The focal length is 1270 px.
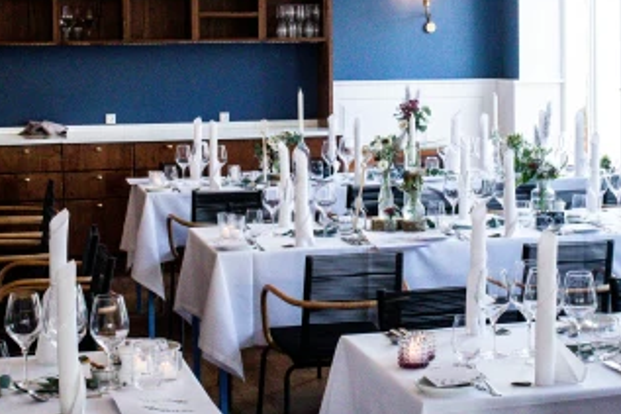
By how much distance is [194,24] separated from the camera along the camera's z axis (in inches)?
441

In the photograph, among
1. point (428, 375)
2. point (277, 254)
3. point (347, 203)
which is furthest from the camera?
point (347, 203)

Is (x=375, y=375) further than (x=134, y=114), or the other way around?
(x=134, y=114)

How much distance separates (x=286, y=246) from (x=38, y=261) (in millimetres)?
1355

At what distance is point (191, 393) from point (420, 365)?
66 cm

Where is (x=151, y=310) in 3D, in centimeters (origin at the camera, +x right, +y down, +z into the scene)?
(-89, 58, 730)

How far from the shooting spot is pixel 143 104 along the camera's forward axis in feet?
38.4

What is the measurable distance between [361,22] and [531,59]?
5.52ft

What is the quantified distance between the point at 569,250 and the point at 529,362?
78.2 inches

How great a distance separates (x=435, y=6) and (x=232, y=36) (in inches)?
81.3

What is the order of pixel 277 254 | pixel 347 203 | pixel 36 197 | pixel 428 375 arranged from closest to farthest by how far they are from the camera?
1. pixel 428 375
2. pixel 277 254
3. pixel 347 203
4. pixel 36 197

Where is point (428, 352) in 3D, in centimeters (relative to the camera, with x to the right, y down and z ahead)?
(34, 42, 369)

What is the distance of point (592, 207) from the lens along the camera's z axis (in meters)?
7.19

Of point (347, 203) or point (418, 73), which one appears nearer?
point (347, 203)

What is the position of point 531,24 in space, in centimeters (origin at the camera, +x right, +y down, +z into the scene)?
(213, -175, 1204)

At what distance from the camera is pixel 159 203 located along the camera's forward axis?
808 centimetres

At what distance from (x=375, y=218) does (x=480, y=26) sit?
243 inches

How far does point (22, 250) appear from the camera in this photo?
790 centimetres

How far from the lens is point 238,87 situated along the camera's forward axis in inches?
468

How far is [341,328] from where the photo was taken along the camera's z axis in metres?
5.57

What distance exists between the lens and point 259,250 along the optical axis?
19.6ft
